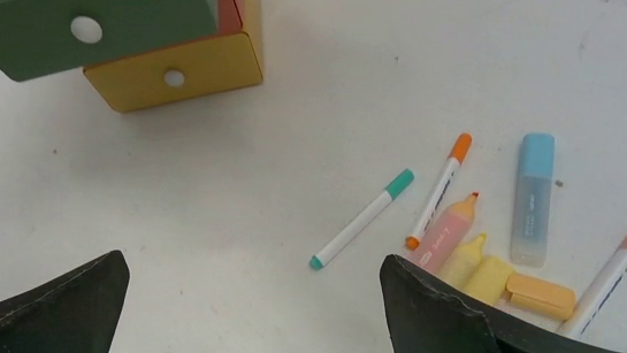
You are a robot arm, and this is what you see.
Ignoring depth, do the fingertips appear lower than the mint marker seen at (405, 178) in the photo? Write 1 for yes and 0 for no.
1.
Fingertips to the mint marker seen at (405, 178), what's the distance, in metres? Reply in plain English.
The distance from the fingertips to the mint marker seen at (405, 178) is 0.284 metres.
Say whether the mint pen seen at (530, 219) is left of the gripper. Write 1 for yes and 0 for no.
0
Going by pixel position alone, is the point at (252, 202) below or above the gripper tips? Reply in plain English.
In the picture, the point at (252, 202) is above the gripper tips.
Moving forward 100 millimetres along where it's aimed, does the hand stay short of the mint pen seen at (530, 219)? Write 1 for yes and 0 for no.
1
